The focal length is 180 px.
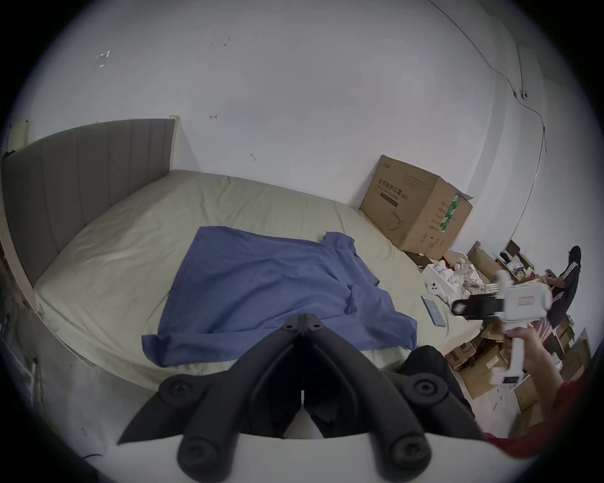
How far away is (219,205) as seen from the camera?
27.97 inches

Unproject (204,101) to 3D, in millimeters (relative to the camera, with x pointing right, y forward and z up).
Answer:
(-629, 799, 904)

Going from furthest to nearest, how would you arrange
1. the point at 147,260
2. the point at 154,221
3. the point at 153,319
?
the point at 154,221, the point at 147,260, the point at 153,319

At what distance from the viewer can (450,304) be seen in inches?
23.98

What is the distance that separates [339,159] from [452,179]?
139.4 centimetres

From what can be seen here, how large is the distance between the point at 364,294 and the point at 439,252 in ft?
3.281

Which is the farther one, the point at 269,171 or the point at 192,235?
the point at 269,171

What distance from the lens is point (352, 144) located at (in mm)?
1146

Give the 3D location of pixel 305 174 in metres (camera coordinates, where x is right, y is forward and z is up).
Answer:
(0.024, 1.223, 0.487)

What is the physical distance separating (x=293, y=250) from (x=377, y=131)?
1.168m

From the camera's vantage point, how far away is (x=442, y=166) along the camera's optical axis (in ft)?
4.320

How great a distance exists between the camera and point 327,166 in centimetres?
121.7

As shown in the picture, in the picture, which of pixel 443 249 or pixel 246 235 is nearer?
pixel 246 235

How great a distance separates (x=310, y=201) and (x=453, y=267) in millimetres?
1172

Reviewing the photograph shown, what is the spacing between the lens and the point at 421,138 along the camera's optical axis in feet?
3.770

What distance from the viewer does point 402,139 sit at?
3.781 feet

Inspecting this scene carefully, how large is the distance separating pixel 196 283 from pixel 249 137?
3.342ft

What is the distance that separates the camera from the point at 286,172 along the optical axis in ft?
3.910

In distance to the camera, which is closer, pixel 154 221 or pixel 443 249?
pixel 154 221

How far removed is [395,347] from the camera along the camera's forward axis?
1.213 feet

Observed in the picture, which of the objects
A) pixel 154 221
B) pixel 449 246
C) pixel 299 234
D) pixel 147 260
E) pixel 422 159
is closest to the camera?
pixel 147 260

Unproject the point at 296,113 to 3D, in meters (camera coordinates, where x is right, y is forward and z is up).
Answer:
(-0.034, 0.968, 0.841)

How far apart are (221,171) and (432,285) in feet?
4.646
